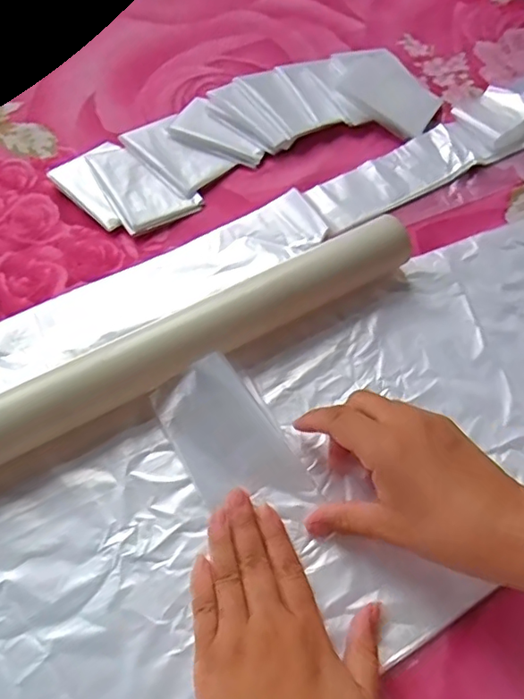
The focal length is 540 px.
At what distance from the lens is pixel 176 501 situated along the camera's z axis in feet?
1.08

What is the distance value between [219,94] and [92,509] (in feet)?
1.18

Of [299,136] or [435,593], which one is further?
[299,136]

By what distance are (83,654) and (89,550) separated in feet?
0.17

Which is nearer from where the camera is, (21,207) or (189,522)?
(189,522)

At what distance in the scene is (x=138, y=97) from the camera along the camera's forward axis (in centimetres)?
50.1

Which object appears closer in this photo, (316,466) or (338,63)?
(316,466)

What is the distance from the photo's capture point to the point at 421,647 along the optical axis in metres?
0.29

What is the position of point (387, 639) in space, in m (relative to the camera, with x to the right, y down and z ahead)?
(0.068, 0.157, 0.295)

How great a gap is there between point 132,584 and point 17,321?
0.639ft

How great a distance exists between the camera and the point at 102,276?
1.339 feet

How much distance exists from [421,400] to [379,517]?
3.93 inches

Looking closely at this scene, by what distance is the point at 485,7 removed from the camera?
554mm

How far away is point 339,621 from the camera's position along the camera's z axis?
29.8 centimetres

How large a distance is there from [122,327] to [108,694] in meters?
0.22

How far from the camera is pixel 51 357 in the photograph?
0.37m

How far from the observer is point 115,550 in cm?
31.4

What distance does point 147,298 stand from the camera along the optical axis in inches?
15.48

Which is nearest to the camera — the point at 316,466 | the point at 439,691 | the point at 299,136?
the point at 439,691

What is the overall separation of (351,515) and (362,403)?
0.06 meters

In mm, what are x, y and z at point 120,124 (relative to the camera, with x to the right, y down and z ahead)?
(-125, -199, 482)

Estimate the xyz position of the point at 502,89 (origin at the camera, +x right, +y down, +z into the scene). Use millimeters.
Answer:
(213, -230, 482)

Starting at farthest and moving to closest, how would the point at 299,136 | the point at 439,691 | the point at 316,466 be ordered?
the point at 299,136, the point at 316,466, the point at 439,691
